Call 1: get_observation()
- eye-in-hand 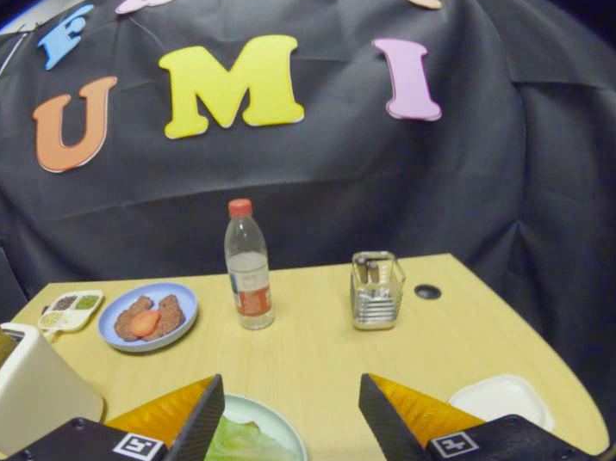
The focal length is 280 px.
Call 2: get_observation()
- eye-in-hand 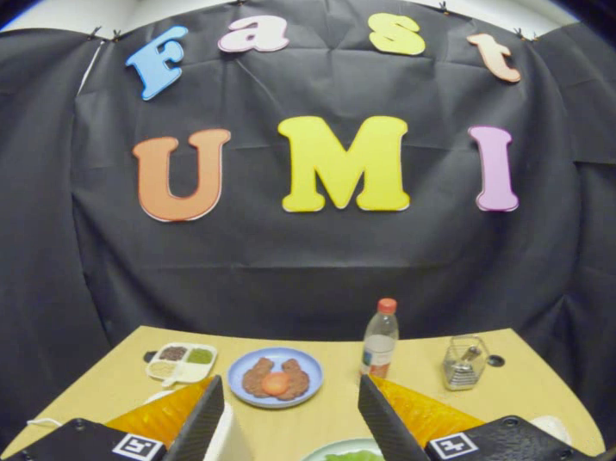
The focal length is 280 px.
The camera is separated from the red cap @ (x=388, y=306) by 456 millimeters.
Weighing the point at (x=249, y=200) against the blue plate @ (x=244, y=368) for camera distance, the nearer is the blue plate @ (x=244, y=368).
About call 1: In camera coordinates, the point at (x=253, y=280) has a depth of 401 millimeters.
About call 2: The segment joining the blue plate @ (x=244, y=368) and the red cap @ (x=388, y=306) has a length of 356 millimeters.
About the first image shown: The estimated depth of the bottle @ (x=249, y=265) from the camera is 391 millimeters.
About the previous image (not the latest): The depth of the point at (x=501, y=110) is 648 millimeters.
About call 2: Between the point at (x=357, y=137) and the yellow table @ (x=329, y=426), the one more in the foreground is the yellow table @ (x=329, y=426).
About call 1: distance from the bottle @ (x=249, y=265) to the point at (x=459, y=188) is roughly 685 millimeters
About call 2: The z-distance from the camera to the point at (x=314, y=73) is 725 millimeters.
